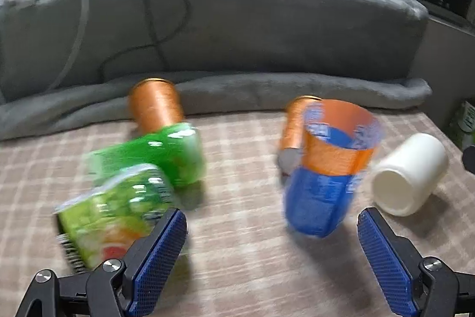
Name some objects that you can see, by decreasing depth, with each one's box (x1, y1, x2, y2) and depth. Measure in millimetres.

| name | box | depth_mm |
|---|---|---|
| orange can | [129, 78, 185, 135] | 293 |
| orange can | [277, 95, 322, 175] | 287 |
| white refill pouch | [372, 133, 449, 216] | 244 |
| green plastic bottle | [87, 122, 205, 188] | 241 |
| blue and orange cup | [285, 100, 382, 237] | 225 |
| green snack box | [55, 163, 174, 272] | 146 |

